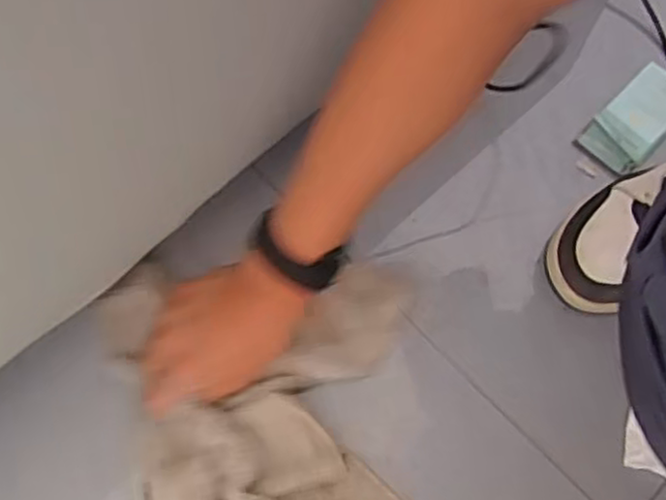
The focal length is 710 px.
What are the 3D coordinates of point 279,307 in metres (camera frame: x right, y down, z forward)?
(-0.038, 0.041, 0.503)

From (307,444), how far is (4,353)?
0.23 metres

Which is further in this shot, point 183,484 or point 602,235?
point 602,235

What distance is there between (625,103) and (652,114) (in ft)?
0.09

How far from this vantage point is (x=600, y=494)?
542mm

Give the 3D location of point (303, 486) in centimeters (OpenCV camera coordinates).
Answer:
(-2.3, 18.0, 53.4)

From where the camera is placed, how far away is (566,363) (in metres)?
0.58

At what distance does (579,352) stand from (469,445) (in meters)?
0.12

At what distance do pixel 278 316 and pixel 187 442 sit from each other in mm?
121

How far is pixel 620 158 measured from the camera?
0.63m

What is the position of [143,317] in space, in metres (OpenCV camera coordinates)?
(-0.156, 0.056, 0.590)

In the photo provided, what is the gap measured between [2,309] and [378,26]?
1.019 feet

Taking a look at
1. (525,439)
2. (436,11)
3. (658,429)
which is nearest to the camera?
(658,429)

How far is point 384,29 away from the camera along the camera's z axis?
0.37m

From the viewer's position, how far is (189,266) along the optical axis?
24.21 inches

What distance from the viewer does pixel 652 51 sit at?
68.9cm

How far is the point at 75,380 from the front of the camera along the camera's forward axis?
0.60 m

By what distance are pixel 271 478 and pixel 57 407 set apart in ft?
0.69

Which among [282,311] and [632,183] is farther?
[632,183]

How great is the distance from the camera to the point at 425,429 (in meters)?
0.59

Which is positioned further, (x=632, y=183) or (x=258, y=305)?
(x=632, y=183)

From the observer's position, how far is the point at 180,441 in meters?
0.53

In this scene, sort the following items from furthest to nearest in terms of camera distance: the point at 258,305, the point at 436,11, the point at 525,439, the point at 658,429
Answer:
the point at 525,439 → the point at 258,305 → the point at 436,11 → the point at 658,429
